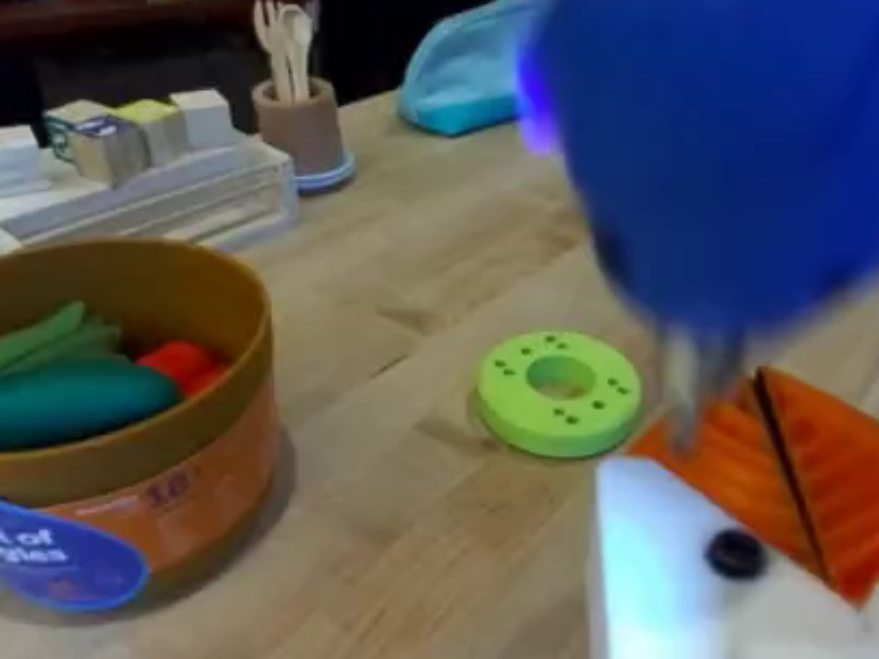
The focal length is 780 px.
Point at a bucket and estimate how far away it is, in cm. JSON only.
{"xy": [98, 520], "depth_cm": 26.6}
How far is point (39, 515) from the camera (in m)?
0.26
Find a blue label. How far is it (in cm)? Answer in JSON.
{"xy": [54, 561], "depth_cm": 27.4}
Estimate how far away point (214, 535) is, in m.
0.31
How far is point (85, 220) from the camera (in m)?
0.46
